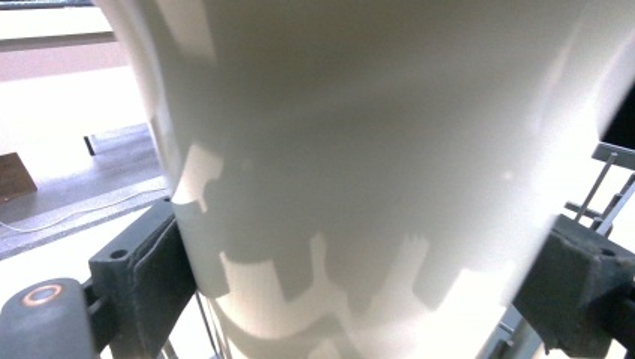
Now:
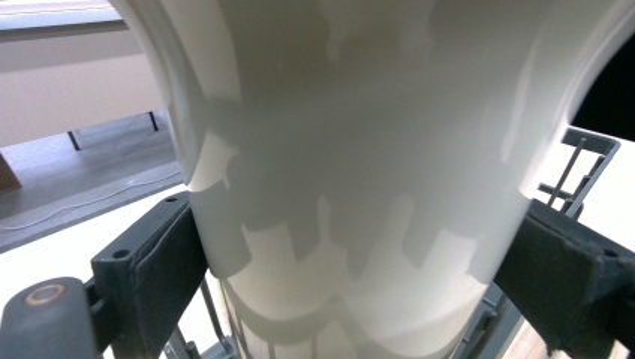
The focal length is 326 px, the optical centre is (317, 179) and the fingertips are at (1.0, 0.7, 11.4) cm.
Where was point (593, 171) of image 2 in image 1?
[626, 189]
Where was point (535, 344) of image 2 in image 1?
out of view
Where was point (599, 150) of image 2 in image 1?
[632, 166]
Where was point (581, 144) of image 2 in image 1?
[612, 159]
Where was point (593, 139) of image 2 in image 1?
[625, 154]
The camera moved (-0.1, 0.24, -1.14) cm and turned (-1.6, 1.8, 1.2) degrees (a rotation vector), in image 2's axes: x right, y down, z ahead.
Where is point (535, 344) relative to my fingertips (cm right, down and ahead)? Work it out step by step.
Match in image 1: out of view, so can't triangulate
Estimated depth: about 18.8 cm
Right of the camera: about 12.7 cm
Down from the camera: about 9.6 cm
Offset = (right, down, depth) - fingertips = (12.7, 9.6, 18.8) - (1.0, 0.7, 11.4) = (11.7, 8.9, 7.4) cm
Is that point where the fingertips would close? no
